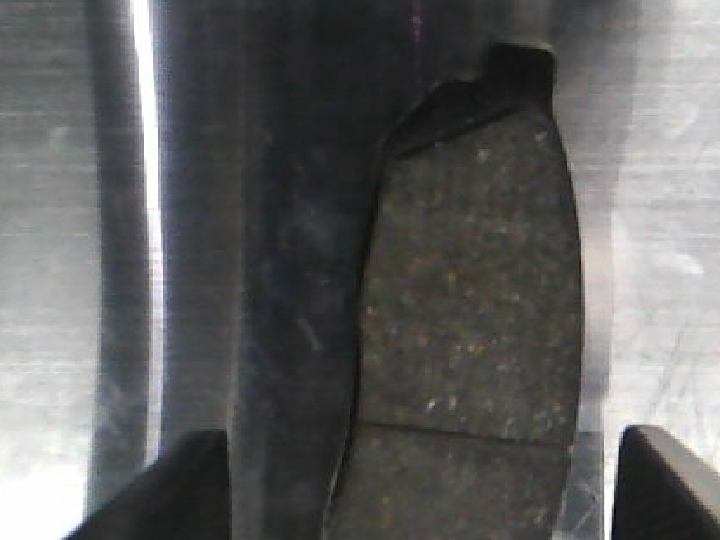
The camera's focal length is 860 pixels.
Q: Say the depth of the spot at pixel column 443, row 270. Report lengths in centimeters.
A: 12.1 centimeters
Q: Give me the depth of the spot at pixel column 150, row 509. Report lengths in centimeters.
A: 9.8 centimeters
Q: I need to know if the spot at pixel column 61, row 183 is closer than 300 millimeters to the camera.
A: Yes
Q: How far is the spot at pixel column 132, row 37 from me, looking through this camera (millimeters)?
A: 129 millimeters
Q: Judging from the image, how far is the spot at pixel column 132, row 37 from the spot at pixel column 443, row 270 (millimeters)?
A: 57 millimeters
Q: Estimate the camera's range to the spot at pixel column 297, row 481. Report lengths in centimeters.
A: 14.7 centimeters
